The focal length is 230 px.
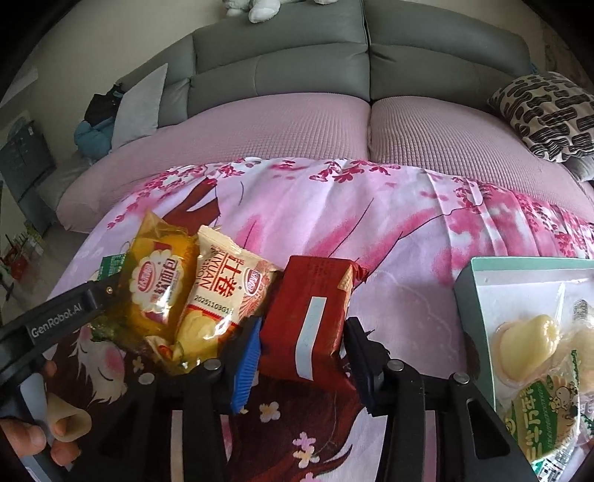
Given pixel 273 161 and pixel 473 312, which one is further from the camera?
pixel 273 161

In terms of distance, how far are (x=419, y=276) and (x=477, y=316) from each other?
0.056m

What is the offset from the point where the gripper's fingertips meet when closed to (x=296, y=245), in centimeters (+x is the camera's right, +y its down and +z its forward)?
(-0.5, -4.9, 4.8)

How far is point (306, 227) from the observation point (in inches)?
7.34

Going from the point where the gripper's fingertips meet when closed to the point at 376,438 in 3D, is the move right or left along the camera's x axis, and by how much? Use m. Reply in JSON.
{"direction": "right", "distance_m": 0.038}

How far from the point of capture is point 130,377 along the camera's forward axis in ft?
0.397

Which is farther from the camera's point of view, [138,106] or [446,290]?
[138,106]

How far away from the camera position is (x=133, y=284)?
0.103m

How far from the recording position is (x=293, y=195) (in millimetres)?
208

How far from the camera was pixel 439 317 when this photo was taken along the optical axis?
12.4cm

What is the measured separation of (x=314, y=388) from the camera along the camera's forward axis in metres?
0.113

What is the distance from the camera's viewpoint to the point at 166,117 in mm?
786

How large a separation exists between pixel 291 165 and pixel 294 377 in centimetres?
23.0

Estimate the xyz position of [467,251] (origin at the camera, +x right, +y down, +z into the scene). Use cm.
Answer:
(13.3, -0.8, 14.8)

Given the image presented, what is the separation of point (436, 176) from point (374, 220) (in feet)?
0.405

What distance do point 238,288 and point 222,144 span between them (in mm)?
374

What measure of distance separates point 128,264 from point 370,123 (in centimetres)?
58.4

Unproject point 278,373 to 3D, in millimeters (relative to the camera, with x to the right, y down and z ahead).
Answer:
(-12, 60, 112)

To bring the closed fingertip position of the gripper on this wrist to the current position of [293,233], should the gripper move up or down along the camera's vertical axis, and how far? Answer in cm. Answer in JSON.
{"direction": "up", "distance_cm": 6.0}

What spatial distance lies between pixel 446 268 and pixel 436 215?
0.058 meters

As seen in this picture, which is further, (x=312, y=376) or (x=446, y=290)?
(x=446, y=290)

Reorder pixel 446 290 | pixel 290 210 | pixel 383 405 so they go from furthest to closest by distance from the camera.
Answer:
1. pixel 290 210
2. pixel 446 290
3. pixel 383 405

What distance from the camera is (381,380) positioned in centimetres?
6.9

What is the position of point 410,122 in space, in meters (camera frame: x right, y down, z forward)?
(0.215, -0.275, 0.353)

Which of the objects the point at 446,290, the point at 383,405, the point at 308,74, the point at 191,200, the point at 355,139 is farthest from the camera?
the point at 308,74

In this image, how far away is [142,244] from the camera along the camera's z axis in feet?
0.378

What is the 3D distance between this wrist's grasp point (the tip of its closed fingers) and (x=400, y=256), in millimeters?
88
